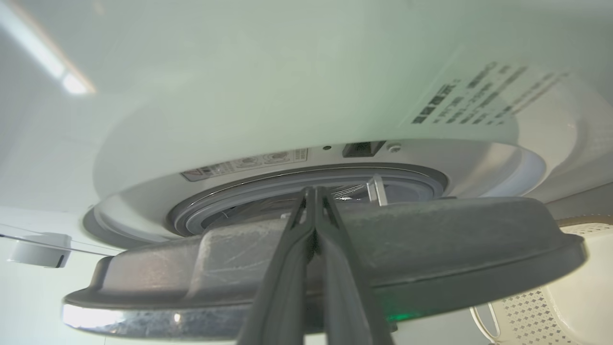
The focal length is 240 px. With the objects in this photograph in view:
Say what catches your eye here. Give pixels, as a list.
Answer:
- grey seal (201,216)

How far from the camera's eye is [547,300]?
39.8 centimetres
